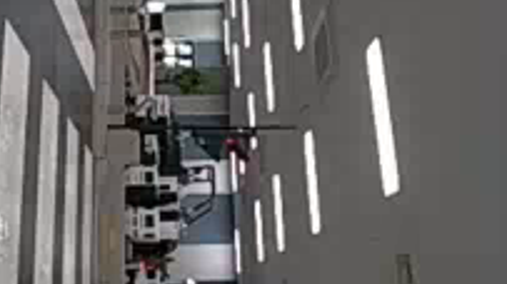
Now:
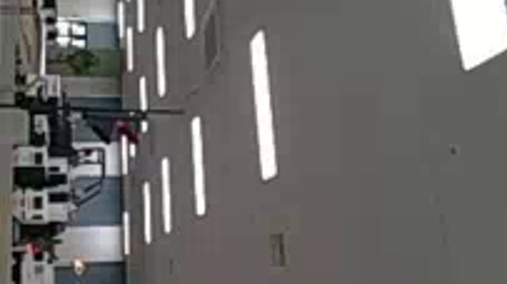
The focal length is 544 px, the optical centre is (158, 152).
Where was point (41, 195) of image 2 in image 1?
[152, 214]
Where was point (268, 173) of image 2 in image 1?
[390, 189]
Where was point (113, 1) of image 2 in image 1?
[218, 19]
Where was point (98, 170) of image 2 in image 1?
[208, 188]
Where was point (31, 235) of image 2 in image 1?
[143, 253]
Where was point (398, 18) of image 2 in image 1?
out of view
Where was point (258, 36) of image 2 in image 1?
[374, 44]
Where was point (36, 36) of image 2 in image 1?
[144, 58]
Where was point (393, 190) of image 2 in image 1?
out of view
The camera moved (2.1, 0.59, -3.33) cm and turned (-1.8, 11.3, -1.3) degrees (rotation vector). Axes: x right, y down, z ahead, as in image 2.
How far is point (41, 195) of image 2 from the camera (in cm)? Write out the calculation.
Match in image 1: (152, 214)
Lens distortion: small
Without the rotation = (152, 214) rotated by (1.8, -11.3, 1.3) degrees = (42, 196)
Parallax in x = 42 - 41 = 1 px, too small to triangulate
Estimated depth ~ 918.5 cm
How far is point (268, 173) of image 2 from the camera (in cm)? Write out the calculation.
Match in image 1: (390, 189)
Lens distortion: small
Without the rotation = (390, 189) rotated by (1.8, -11.3, 1.3) degrees = (271, 174)
Parallax in x = 271 - 268 = 3 px, too small to triangulate
Estimated depth ~ 446.2 cm
